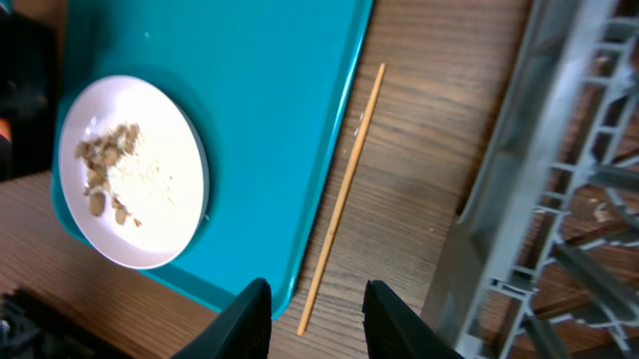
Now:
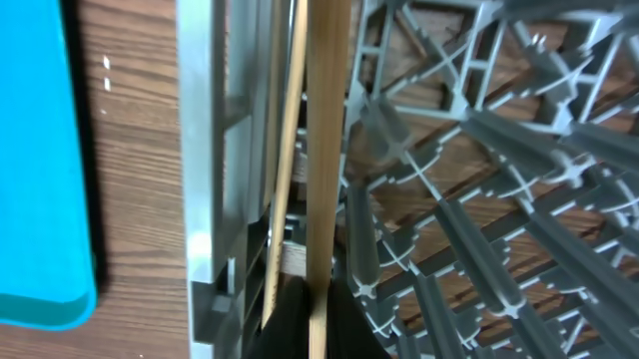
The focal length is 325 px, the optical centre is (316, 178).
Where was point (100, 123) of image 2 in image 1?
[339, 159]
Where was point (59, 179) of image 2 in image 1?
[291, 197]
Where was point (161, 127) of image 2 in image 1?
[387, 169]
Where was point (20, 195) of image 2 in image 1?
[256, 205]
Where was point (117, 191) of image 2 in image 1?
[331, 215]
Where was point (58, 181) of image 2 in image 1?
[290, 199]
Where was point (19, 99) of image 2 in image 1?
[288, 135]
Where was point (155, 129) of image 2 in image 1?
[382, 170]
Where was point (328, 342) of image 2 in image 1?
on the gripper
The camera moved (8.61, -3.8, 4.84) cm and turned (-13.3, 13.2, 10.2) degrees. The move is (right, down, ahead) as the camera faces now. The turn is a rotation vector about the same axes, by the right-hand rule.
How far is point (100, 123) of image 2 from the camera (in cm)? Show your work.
Same point in image 1: (339, 159)
Lens distortion: small
Without the rotation = (339, 159) rotated by (13.3, -13.2, -10.2) degrees = (252, 83)
Parallax in x = 252 - 100 = 152 px
Pixels from centre = 252 - 316 = -64 px
Depth = (focal length * move right - pixels from centre * move ahead) / parallax = (325 * 8.61 - (-64) * 4.84) / 152 = (2798.25 - (-309.76)) / 152 = 3108.01 / 152 = 20.4 cm
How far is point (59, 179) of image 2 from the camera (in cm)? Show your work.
Same point in image 1: (291, 197)
Lens distortion: small
Without the rotation = (291, 197) rotated by (13.3, -13.2, -10.2) degrees = (209, 132)
Parallax in x = 209 - 59 = 150 px
Pixels from centre = 209 - 316 = -107 px
Depth = (focal length * move right - pixels from centre * move ahead) / parallax = (325 * 8.61 - (-107) * 4.84) / 150 = (2798.25 - (-517.88)) / 150 = 3316.13 / 150 = 22.1 cm
